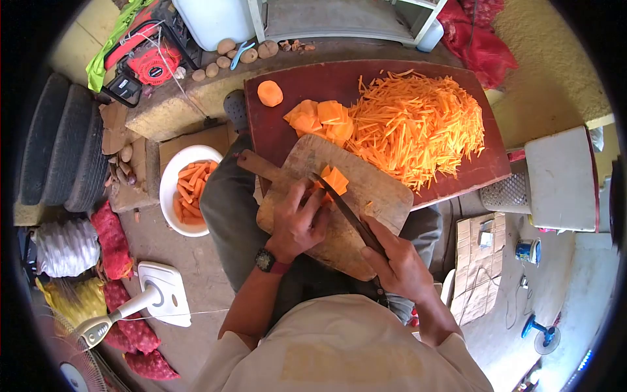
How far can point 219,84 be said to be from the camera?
0.544 metres

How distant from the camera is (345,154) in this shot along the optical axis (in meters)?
0.420

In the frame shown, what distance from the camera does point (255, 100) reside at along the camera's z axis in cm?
43.7

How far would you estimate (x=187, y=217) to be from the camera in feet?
2.383

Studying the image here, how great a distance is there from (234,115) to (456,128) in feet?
2.460

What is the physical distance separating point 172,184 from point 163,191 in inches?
2.12

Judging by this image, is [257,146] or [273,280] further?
[257,146]

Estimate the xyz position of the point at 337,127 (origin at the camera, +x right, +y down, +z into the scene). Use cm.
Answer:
(3.7, -17.7, 42.6)

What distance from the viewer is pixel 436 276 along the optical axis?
89.8 centimetres

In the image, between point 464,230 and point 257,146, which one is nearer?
point 257,146

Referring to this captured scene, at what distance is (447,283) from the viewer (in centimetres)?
85.0

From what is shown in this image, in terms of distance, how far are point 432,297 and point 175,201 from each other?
956 millimetres

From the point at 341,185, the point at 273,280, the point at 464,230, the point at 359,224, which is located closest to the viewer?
the point at 359,224

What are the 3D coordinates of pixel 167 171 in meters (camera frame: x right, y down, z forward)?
(-0.660, -0.148, 0.665)

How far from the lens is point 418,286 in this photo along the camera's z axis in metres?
0.258

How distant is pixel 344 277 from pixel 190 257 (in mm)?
799

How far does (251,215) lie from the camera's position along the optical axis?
45.4 cm

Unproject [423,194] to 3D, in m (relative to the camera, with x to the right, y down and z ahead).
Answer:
(0.256, -0.027, 0.456)

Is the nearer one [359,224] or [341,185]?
[359,224]

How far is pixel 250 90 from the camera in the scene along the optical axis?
43.2 centimetres

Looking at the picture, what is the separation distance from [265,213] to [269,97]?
0.859 ft

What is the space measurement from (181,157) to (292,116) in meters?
0.588

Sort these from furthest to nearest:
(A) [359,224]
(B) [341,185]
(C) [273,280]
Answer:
1. (B) [341,185]
2. (C) [273,280]
3. (A) [359,224]
